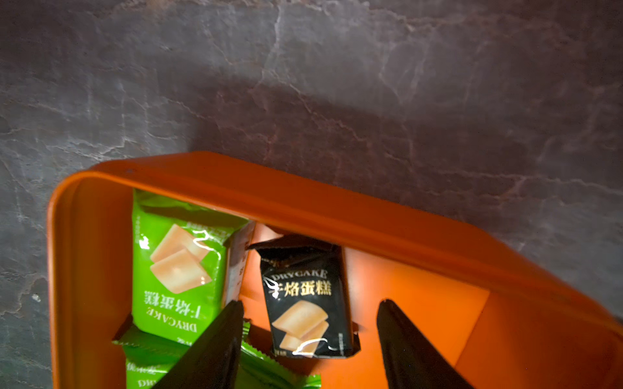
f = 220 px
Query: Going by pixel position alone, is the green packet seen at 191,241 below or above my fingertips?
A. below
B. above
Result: B
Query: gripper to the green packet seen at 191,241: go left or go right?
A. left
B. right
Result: A
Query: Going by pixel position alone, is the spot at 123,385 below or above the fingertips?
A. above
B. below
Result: B
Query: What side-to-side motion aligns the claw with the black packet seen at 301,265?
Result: left 0.4 centimeters
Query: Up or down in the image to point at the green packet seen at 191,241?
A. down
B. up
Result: B
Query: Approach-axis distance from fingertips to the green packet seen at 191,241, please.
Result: 1.6 centimeters
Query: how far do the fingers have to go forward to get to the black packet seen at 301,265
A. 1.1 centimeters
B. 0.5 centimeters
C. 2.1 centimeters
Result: C
